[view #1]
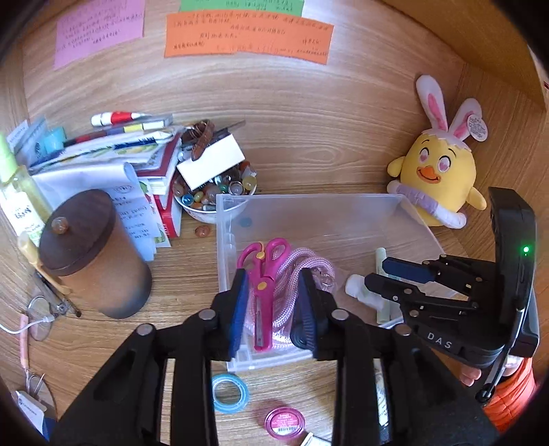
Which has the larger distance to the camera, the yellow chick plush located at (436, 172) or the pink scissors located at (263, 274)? The yellow chick plush.
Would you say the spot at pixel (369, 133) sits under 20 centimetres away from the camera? No.
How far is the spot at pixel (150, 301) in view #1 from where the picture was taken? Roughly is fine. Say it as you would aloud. Twenty centimetres.
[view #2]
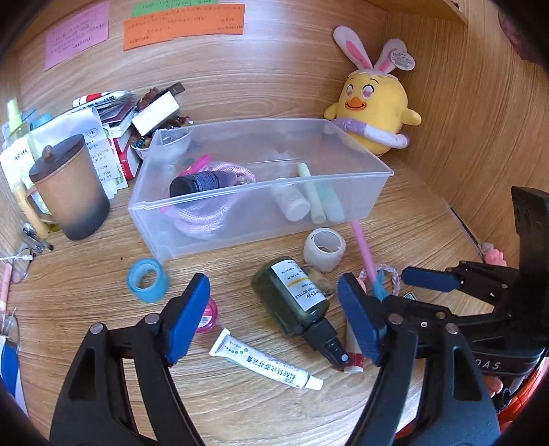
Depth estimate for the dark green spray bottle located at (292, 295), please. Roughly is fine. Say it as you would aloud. Fourteen centimetres.
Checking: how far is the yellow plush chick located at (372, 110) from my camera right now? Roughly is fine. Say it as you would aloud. Thirty centimetres.
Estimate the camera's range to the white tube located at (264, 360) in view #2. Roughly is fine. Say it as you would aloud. Thirteen centimetres.
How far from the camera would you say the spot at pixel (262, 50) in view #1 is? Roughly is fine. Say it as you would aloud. Twenty centimetres.
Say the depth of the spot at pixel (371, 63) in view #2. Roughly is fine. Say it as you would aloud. Thirty-two centimetres.
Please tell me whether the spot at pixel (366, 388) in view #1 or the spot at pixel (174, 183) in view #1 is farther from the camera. The spot at pixel (174, 183) in view #1.
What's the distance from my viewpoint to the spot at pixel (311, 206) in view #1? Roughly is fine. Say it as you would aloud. Twenty-four centimetres.
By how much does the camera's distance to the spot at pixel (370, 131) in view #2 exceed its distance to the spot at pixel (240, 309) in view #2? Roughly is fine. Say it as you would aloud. Thirteen centimetres.
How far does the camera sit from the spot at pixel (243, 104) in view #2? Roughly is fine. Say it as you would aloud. Thirty-six centimetres.
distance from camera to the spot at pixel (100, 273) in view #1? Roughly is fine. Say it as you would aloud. Twelve centimetres.
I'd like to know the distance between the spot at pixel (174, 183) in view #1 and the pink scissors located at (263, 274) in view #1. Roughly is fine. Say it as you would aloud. Fifteen centimetres.
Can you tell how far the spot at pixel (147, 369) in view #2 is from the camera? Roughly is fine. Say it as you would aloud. Five centimetres.
